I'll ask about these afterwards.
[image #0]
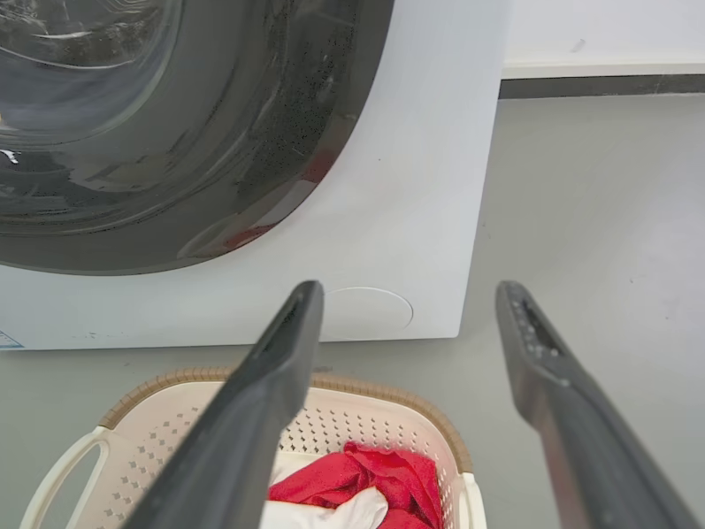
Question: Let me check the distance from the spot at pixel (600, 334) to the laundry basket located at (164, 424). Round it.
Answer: 50 cm.

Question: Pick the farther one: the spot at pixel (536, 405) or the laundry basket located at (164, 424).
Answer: The laundry basket located at (164, 424).

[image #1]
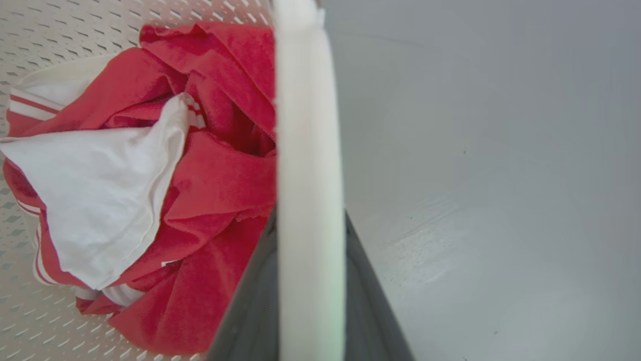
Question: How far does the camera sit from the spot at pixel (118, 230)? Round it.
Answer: 16 cm.

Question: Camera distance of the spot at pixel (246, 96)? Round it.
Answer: 16 cm.

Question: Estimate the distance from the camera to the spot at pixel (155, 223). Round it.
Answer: 16 cm.

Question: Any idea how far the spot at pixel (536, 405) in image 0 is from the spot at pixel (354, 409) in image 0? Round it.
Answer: 33 cm.

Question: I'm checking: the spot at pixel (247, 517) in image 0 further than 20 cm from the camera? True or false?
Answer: False.

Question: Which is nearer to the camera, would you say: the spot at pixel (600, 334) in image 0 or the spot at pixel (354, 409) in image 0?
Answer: The spot at pixel (354, 409) in image 0.

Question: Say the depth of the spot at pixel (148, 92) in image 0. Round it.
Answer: 29 cm.

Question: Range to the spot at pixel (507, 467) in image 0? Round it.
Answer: 43 cm.

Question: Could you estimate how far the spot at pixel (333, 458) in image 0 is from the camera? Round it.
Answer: 43 cm.

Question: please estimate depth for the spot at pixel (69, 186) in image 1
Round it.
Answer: 16 cm.

